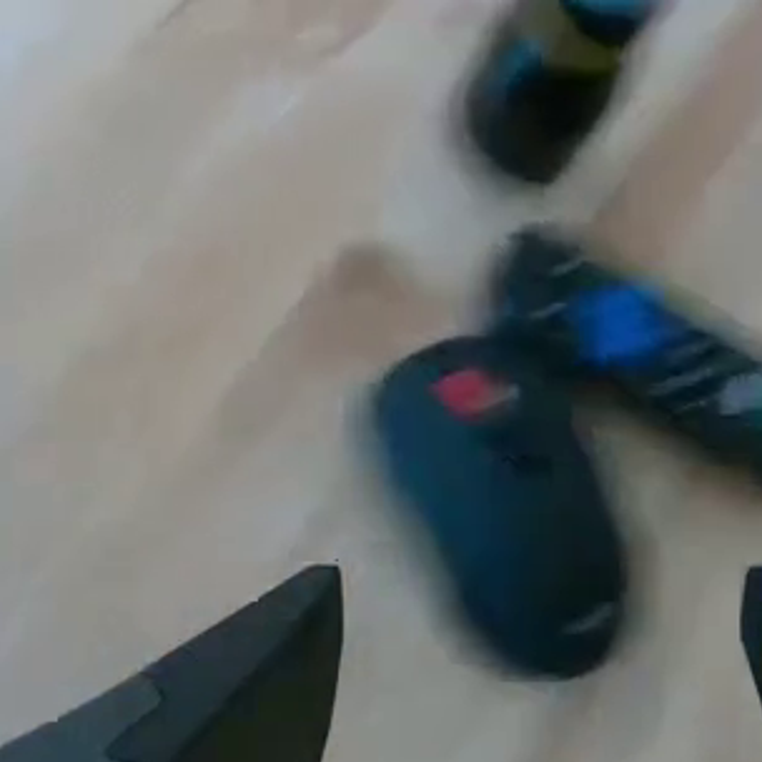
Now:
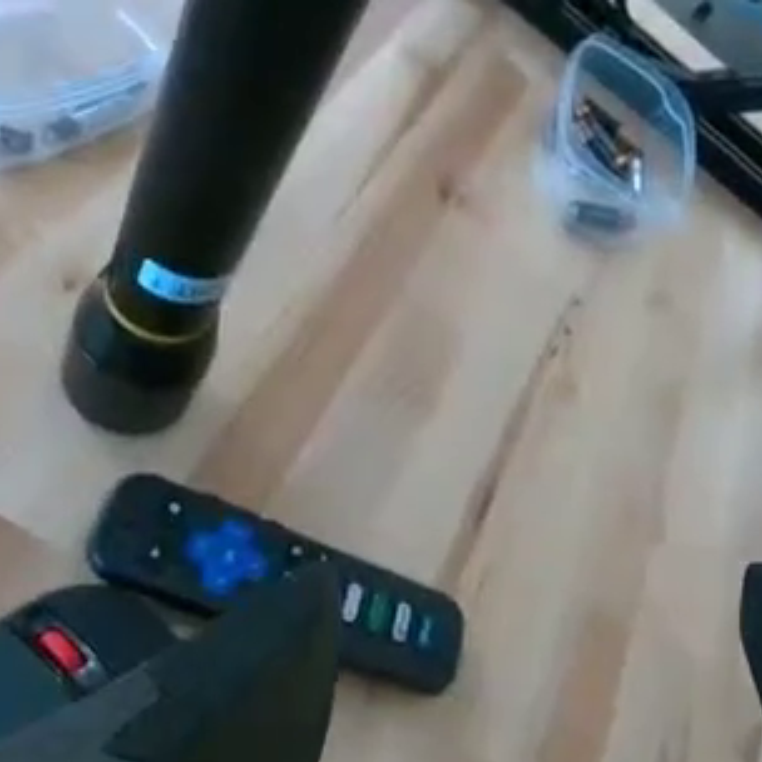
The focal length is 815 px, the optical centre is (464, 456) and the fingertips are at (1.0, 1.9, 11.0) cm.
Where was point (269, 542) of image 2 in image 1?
[660, 316]
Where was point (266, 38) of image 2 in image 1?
out of view
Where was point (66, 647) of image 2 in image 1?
[465, 394]
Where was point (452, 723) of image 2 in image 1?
out of view
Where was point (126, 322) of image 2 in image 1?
[545, 46]
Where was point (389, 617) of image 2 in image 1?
out of view
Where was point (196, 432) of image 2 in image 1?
[596, 182]
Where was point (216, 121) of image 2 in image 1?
out of view
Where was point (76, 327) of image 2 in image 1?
[482, 57]
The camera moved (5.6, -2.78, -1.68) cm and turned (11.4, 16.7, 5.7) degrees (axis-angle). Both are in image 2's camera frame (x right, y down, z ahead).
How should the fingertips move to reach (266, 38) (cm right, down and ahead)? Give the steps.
Match in image 1: out of view, so can't triangulate
Depth ≈ 17.5 cm
Right of the camera = (x - centre x) × depth / focal length = (266 - 464) × 17.5 / 815 = -4.3 cm
Down from the camera = (y - centre y) × depth / focal length = (38 - 456) × 17.5 / 815 = -9.0 cm
Offset = (right, down, depth) - fingertips = (-4.3, -9.0, 17.5) - (1.0, 1.9, 11.0) = (-5.3, -10.9, 6.5) cm
Between the fingers? no
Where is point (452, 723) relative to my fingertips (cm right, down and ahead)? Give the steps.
Match in image 1: out of view, so can't triangulate
Depth ≈ 32.3 cm
Right of the camera = (x - centre x) × depth / focal length = (452 - 464) × 32.3 / 815 = -0.5 cm
Down from the camera = (y - centre y) × depth / focal length = (723 - 456) × 32.3 / 815 = 10.6 cm
Offset = (right, down, depth) - fingertips = (-0.5, 10.6, 32.3) - (1.0, 1.9, 11.0) = (-1.5, 8.7, 21.3) cm
Between the fingers? no
